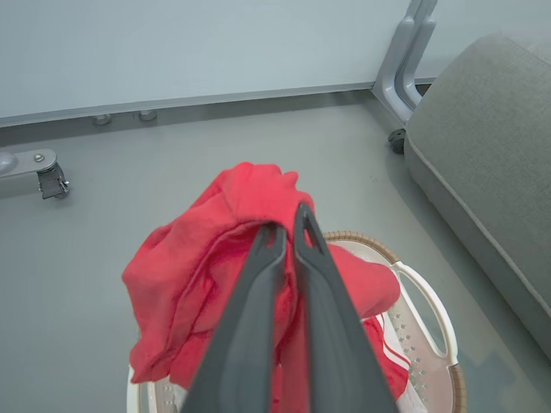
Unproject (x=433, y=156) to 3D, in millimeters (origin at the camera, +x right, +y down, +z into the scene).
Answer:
(279, -89, 481)

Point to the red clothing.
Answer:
(201,287)

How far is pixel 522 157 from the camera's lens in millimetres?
349

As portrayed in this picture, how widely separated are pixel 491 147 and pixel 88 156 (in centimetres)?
70.3

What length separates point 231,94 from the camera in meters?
0.601

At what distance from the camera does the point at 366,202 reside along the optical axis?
1.896 feet

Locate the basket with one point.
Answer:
(430, 321)

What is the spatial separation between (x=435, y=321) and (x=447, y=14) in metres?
0.678

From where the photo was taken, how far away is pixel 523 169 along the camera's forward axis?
35.2 centimetres

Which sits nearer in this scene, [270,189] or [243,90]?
[270,189]

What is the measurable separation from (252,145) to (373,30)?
0.364 meters

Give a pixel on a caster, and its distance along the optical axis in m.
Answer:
[51,181], 0.459 m

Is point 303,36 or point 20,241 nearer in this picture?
point 20,241

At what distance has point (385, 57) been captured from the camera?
65.2 centimetres

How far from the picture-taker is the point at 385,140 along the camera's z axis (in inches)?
27.47

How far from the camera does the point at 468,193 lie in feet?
1.424

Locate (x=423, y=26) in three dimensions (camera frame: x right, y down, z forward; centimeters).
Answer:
(34.2, -41.5, 61.0)

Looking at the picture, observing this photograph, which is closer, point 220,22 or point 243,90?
point 220,22

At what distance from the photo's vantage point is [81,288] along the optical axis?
0.420 metres

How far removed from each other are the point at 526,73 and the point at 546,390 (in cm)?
48.3

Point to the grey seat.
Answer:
(533,172)
